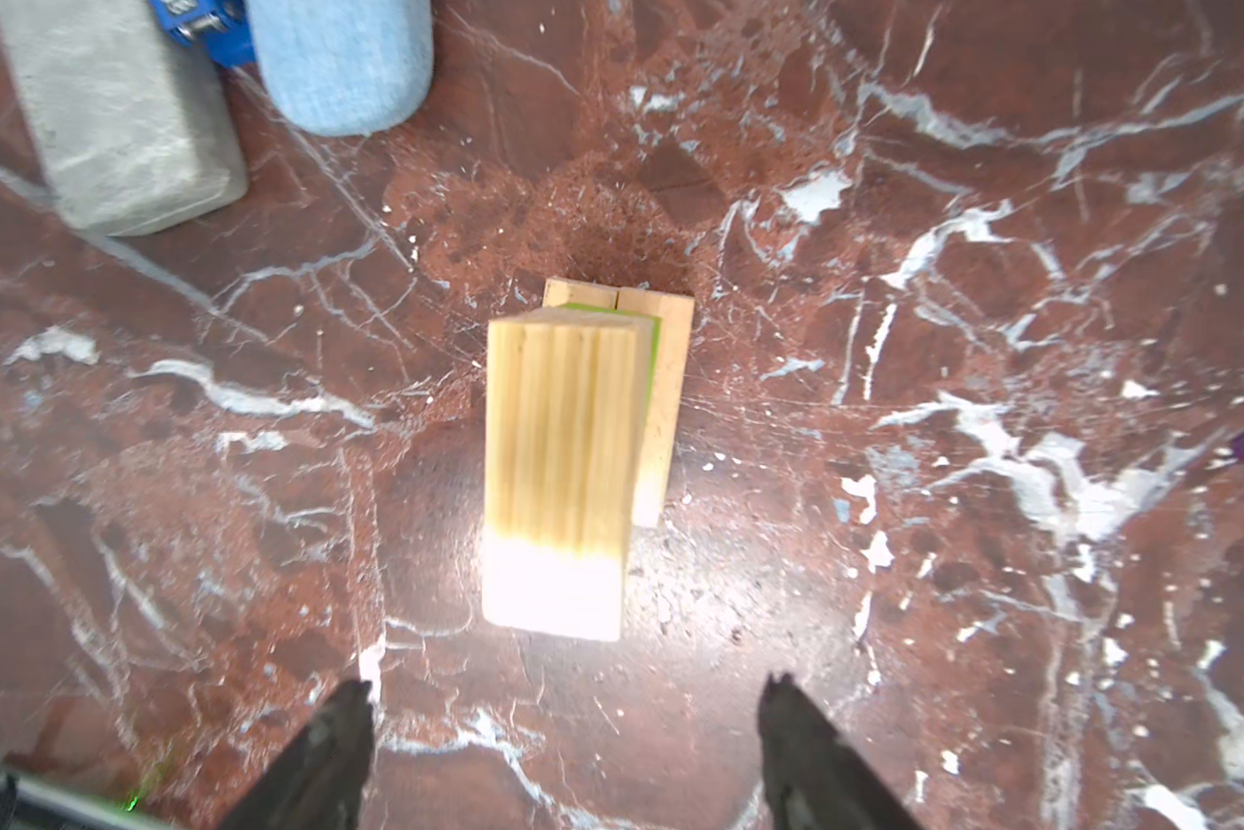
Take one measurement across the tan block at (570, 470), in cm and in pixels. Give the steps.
True size ≈ 3.1 cm
Opposite edges: (485, 460), (635, 479)
Size in pixels = sqrt((635 - 485)^2 + (479 - 460)^2) = 151 px
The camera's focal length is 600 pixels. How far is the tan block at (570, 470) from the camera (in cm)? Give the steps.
Depth = focal length * true size / size in pixels = 600 * 3.1 / 151 = 12.3 cm
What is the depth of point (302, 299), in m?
0.259
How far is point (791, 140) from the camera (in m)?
0.209
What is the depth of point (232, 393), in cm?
27.3
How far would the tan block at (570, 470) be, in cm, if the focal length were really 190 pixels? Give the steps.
Depth = focal length * true size / size in pixels = 190 * 3.1 / 151 = 3.9 cm
